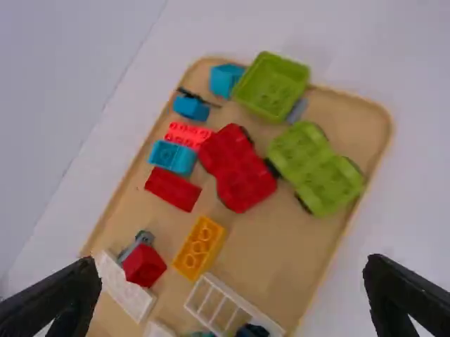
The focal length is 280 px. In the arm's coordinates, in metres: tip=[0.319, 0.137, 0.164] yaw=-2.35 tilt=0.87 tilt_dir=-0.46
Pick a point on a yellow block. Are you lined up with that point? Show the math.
Yellow block: at (200, 248)
Where the gripper would land if it went straight down: (302, 272)
Offset right in the image ~ -0.104 m
Offset up in the image ~ 0.025 m
Image right, in the arm's axes = (cos(yaw), sin(yaw)) = (cos(-2.35), sin(-2.35)) = (-0.703, -0.711)
Image up, in the arm's axes = (-sin(yaw), cos(yaw)) = (0.711, -0.703)
Move = offset right * image right + offset up * image up = -0.104 * (-0.703, -0.711) + 0.025 * (0.711, -0.703) = (0.091, 0.056) m
Target = tip + move = (0.319, 0.137) + (0.091, 0.056) = (0.410, 0.193) m
Distance to move = sqrt(0.091**2 + 0.056**2) = 0.107 m
Lined up (within 0.02 m)? 0.107 >= 0.02, so no
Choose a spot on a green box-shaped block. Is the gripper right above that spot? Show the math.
Green box-shaped block: at (271, 86)
Where the gripper would land if it went straight down: (302, 272)
Offset right in the image ~ -0.011 m
Offset up in the image ~ 0.195 m
Image right, in the arm's axes = (cos(yaw), sin(yaw)) = (cos(-2.35), sin(-2.35)) = (-0.703, -0.711)
Image up, in the arm's axes = (-sin(yaw), cos(yaw)) = (0.711, -0.703)
Move = offset right * image right + offset up * image up = -0.011 * (-0.703, -0.711) + 0.195 * (0.711, -0.703) = (0.146, -0.129) m
Target = tip + move = (0.319, 0.137) + (0.146, -0.129) = (0.465, 0.008) m
Distance to move = sqrt(0.146**2 + (-0.129)**2) = 0.195 m
Lined up (within 0.02 m)? 0.195 >= 0.02, so no
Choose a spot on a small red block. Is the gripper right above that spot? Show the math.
Small red block: at (143, 265)
Where the gripper would land if it went straight down: (302, 272)
Offset right in the image ~ -0.165 m
Offset up in the image ~ 0.007 m
Image right, in the arm's axes = (cos(yaw), sin(yaw)) = (cos(-2.35), sin(-2.35)) = (-0.703, -0.711)
Image up, in the arm's axes = (-sin(yaw), cos(yaw)) = (0.711, -0.703)
Move = offset right * image right + offset up * image up = -0.165 * (-0.703, -0.711) + 0.007 * (0.711, -0.703) = (0.121, 0.112) m
Target = tip + move = (0.319, 0.137) + (0.121, 0.112) = (0.440, 0.249) m
Distance to move = sqrt(0.121**2 + 0.112**2) = 0.165 m
Lined up (within 0.02 m)? 0.165 >= 0.02, so no
